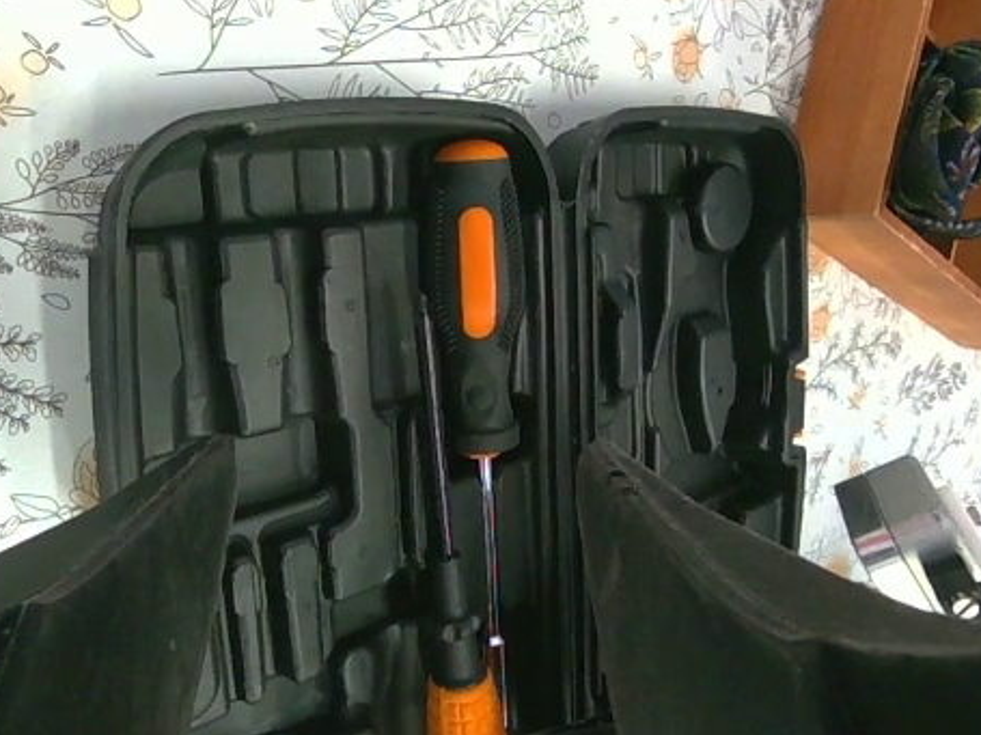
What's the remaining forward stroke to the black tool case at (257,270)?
0.071 meters.
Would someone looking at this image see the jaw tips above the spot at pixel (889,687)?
Yes.
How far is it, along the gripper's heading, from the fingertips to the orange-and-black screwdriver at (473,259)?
0.097 meters.
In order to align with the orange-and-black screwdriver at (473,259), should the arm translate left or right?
Right.
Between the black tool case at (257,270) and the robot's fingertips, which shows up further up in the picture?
The black tool case at (257,270).
